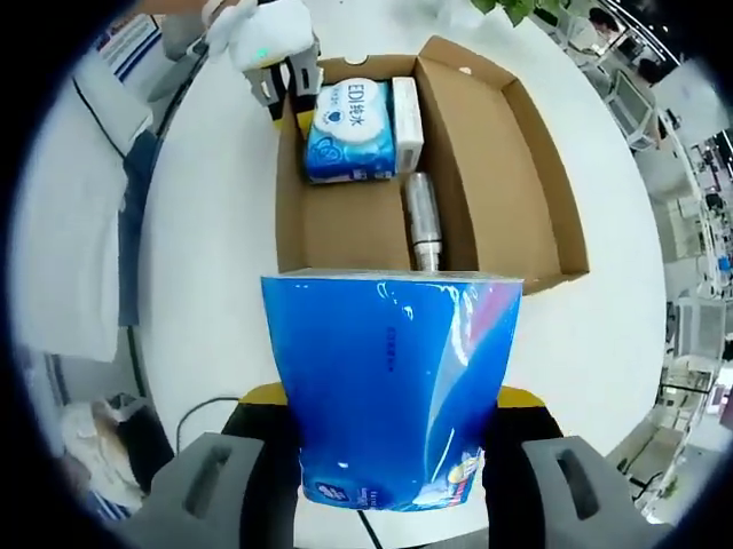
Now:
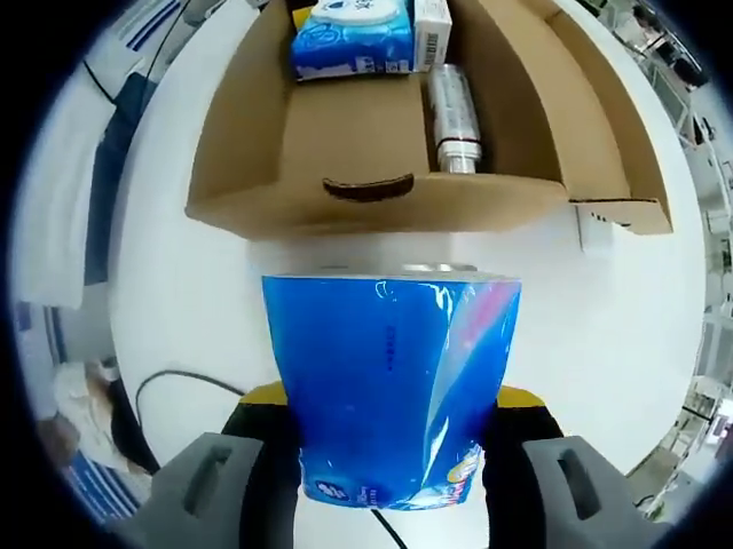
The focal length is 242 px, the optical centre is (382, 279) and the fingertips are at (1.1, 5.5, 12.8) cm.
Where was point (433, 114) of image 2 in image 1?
[410, 220]
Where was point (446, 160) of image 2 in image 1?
[419, 257]
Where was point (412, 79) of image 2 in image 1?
[394, 182]
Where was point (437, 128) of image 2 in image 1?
[413, 231]
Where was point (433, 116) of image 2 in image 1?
[410, 220]
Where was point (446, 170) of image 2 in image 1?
[420, 265]
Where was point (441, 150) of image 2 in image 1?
[416, 249]
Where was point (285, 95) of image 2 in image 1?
[302, 193]
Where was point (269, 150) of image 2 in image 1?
[292, 237]
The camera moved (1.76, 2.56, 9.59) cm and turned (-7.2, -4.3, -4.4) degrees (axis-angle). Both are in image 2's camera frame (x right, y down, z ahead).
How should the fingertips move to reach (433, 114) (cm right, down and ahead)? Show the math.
In image 1: (410, 220)
Lens distortion: too large to triangulate
Depth by eye: about 13.6 cm
Right of the camera: about 3.5 cm
Down from the camera: about -11.3 cm
From the fingertips = (right, down, depth) - fingertips = (3.5, -11.3, 13.6) - (1.1, 5.5, 12.8) = (2.4, -16.8, 0.8) cm
Between the fingers? no
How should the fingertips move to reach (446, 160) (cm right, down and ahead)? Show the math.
In image 1: (419, 257)
Lens distortion: too large to triangulate
Depth by eye: about 13.4 cm
Right of the camera: about 4.0 cm
Down from the camera: about -7.4 cm
From the fingertips = (right, down, depth) - fingertips = (4.0, -7.4, 13.4) - (1.1, 5.5, 12.8) = (2.9, -12.9, 0.6) cm
Between the fingers? no
